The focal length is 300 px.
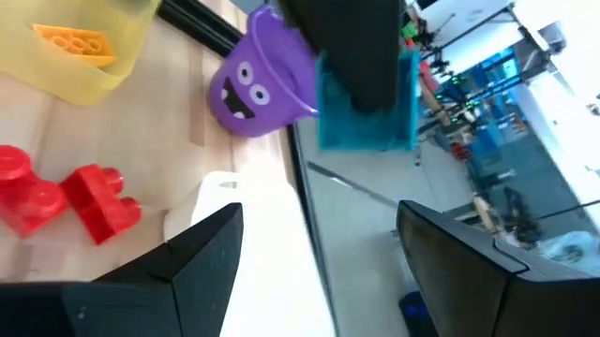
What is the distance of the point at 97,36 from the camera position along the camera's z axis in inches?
12.77

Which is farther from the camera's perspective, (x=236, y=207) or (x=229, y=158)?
(x=229, y=158)

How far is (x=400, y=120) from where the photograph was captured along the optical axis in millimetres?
100

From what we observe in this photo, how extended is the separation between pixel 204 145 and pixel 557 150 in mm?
5077

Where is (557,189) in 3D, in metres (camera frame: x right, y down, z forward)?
(3.369, 0.305, 3.935)

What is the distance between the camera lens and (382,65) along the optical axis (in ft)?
0.30

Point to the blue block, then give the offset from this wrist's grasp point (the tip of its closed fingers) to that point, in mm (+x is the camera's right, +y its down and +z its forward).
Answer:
[364, 131], offset (11, -30, -6)

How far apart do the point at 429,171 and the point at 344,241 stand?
2.96 m

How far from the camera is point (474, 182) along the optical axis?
455.7 centimetres

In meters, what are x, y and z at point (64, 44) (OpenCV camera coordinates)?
(-0.228, -0.119, 0.293)

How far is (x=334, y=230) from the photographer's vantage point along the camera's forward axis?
227.1 centimetres

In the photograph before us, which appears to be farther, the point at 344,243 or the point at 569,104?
the point at 569,104

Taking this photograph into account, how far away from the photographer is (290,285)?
14.20 inches

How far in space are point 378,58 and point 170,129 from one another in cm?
33.8

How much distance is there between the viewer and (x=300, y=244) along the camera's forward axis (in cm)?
36.2

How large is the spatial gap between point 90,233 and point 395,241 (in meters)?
3.09

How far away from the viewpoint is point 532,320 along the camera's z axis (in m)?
0.05

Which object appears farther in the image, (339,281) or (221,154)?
(339,281)
